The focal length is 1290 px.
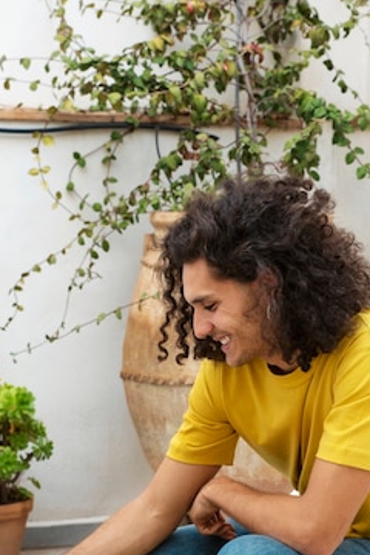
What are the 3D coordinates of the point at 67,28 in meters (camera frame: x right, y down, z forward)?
(-0.37, -0.78, 4.06)

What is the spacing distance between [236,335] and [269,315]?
65mm

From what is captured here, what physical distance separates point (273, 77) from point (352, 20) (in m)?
0.36

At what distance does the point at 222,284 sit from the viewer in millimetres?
2035

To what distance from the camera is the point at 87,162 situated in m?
4.24

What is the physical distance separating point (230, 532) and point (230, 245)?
0.57m

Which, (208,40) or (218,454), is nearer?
(218,454)

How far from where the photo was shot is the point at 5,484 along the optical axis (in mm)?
3866

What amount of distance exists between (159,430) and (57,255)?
2.26 feet

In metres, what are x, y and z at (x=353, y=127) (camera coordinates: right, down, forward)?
(0.56, -0.50, 4.25)

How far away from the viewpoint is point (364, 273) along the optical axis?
215 centimetres

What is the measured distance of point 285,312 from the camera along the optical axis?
6.67 feet

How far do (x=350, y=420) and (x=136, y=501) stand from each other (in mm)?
453

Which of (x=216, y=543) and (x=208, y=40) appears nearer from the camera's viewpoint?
(x=216, y=543)

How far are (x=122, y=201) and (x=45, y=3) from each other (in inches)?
27.6

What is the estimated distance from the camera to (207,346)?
2164 mm

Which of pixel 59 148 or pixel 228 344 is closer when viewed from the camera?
pixel 228 344

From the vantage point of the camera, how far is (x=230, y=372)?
7.24 feet

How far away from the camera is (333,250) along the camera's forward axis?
6.90 feet

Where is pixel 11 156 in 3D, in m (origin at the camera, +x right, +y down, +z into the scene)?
(-0.56, -0.39, 4.18)

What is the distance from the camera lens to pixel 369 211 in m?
4.22
